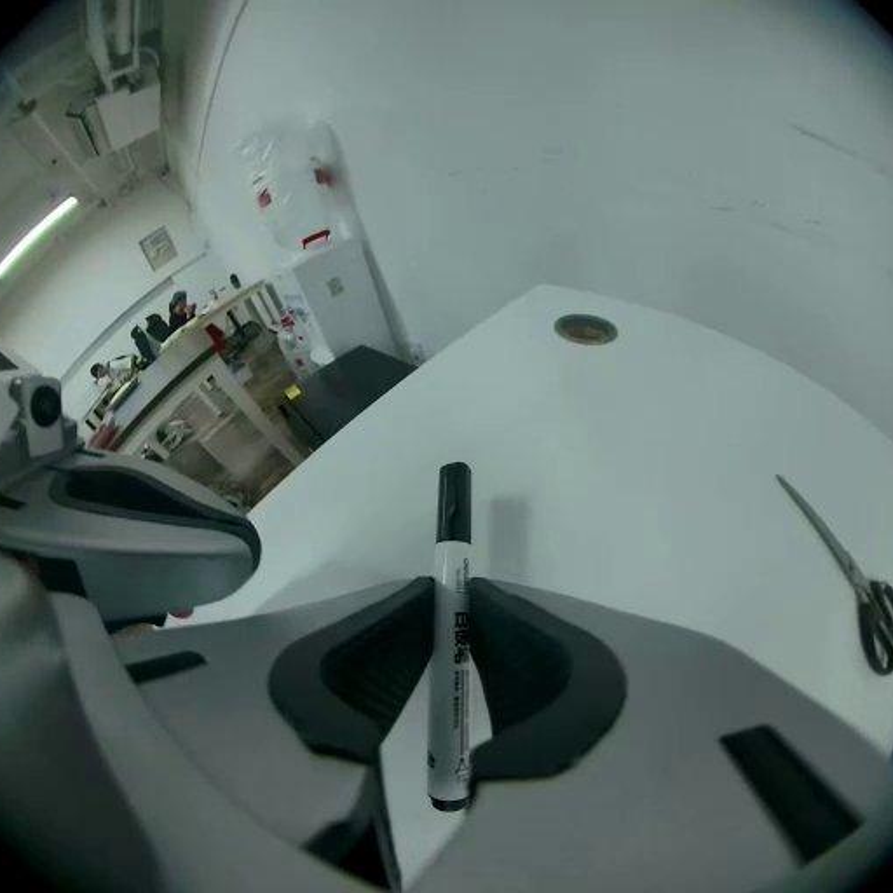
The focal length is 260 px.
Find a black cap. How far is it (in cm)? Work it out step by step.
Pixel: (454, 506)
Edges: (453, 464), (453, 539)
Apparent size = 539 - 464 = 75 px
Actual size ~ 3.6 cm
Distance = focal length * actual size / apparent size = 260 * 3.6 / 75 = 12.5 cm
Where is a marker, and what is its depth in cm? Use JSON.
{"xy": [450, 670], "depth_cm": 9.4}
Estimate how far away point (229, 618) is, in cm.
13.0
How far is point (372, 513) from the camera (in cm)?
16.5
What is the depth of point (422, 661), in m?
0.093
